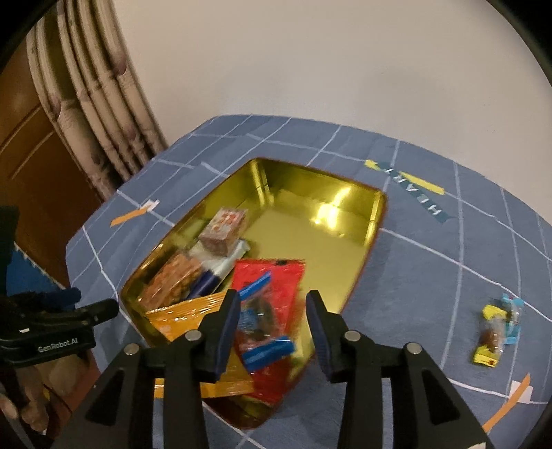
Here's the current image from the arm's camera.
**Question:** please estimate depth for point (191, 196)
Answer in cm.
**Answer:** It's about 30.8 cm away.

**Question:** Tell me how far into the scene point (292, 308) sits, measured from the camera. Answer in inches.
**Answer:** I'd estimate 5.9 in.

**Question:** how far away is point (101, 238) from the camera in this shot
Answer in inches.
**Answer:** 12.2 in or so.

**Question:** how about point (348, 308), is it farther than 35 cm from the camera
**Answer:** nope

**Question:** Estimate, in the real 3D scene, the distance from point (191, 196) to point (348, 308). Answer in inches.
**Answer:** About 10.5 in, straight-line.

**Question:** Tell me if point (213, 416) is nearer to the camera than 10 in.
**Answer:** yep

